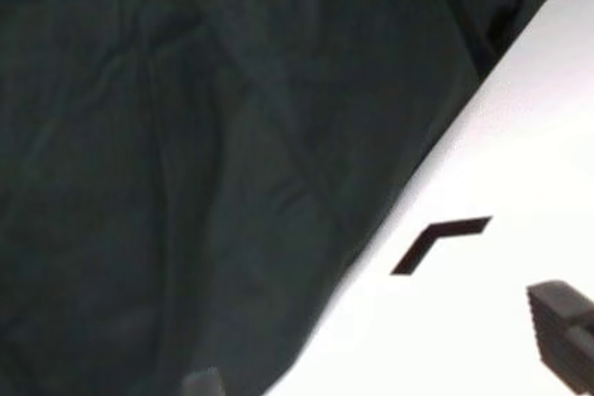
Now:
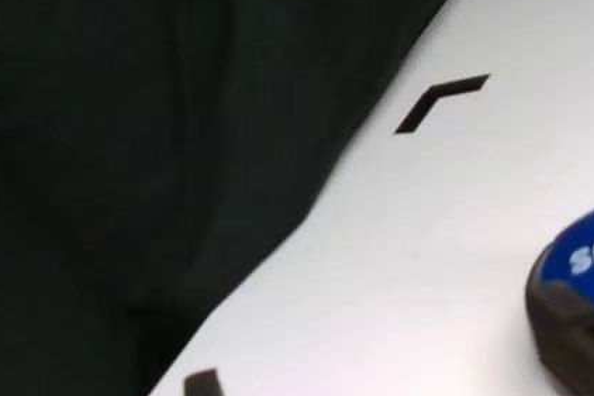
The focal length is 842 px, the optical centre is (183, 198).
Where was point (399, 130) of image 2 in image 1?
[394, 271]
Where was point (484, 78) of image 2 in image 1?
[486, 220]
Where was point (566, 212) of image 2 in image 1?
hidden
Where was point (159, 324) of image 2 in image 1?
out of view
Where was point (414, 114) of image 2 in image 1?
[411, 255]
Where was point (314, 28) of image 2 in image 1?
[308, 160]
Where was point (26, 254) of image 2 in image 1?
out of view
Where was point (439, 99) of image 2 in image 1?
[438, 240]
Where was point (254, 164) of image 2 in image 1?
[239, 302]
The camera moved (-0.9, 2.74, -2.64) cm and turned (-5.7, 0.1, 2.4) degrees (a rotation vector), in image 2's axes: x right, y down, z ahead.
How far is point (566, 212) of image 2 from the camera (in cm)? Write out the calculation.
Same point in image 1: hidden, so can't triangulate
Depth ~ 35.4 cm
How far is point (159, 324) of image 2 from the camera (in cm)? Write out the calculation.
Same point in image 1: out of view, so can't triangulate
Depth ~ 45.9 cm
